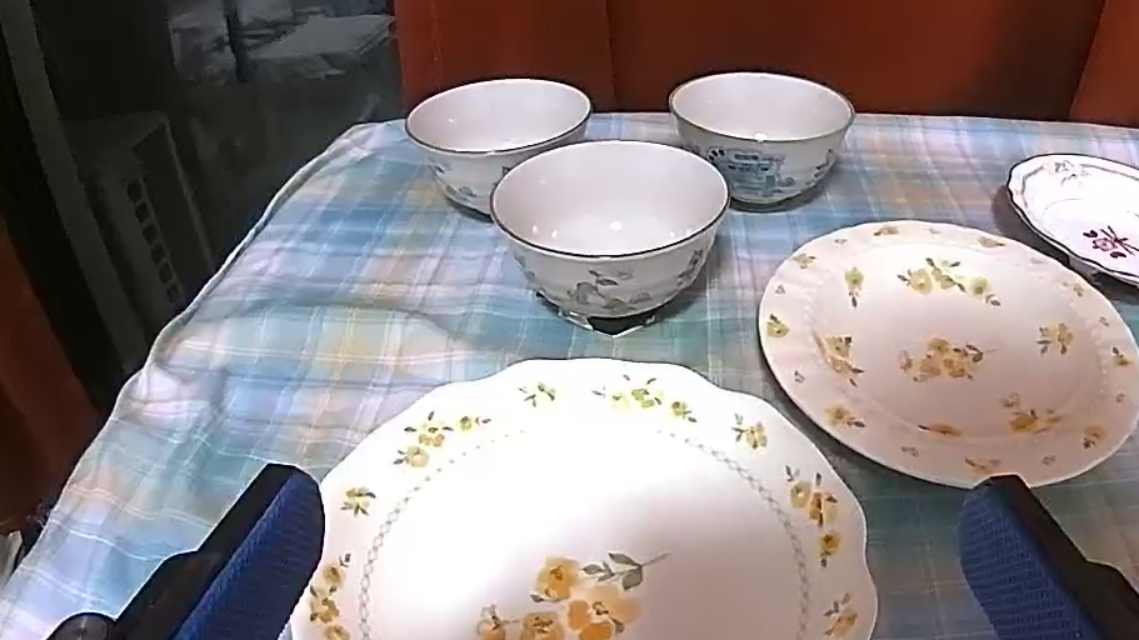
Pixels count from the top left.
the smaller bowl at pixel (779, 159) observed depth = 46.5 cm
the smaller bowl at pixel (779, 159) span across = 10.0 cm
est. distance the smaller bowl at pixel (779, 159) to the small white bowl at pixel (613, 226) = 11.1 cm
